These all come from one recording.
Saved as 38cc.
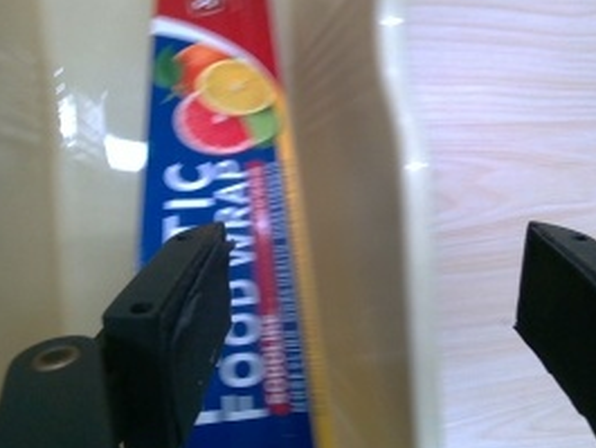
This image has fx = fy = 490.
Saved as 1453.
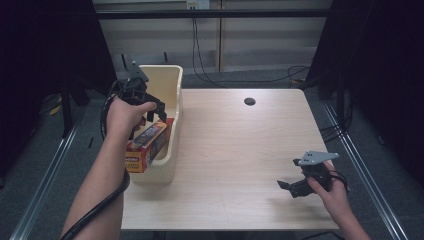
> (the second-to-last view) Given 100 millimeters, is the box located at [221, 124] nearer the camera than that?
no
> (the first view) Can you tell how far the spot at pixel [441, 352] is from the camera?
I'd say 330 millimeters.
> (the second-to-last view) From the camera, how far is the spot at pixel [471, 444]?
About 337 millimeters.
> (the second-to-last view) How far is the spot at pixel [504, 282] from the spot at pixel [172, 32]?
Somewhere around 270 millimeters.
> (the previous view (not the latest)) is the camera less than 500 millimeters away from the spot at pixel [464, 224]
yes
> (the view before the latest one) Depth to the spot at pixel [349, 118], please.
It's 202 millimeters away.
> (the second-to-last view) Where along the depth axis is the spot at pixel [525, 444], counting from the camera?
346 millimeters from the camera.
